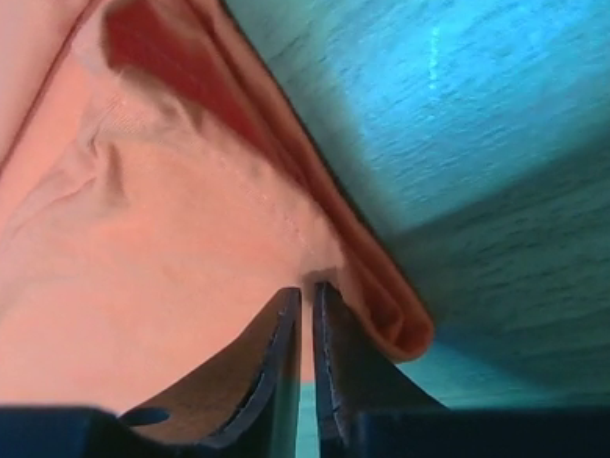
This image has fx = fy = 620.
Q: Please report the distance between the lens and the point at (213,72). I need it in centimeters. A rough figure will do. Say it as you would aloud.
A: Fourteen centimetres
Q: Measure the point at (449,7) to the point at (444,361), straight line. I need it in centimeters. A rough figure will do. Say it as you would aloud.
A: Eight centimetres
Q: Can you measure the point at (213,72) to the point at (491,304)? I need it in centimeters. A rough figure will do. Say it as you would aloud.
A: Eight centimetres
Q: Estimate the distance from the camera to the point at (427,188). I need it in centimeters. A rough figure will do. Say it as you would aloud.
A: Twelve centimetres
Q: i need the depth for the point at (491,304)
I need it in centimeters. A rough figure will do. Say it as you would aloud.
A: Twelve centimetres
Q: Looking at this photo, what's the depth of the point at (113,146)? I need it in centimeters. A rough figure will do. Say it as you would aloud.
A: Seventeen centimetres
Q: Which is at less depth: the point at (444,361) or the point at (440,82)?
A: The point at (440,82)
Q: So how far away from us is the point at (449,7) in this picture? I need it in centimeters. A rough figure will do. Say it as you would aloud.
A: Ten centimetres
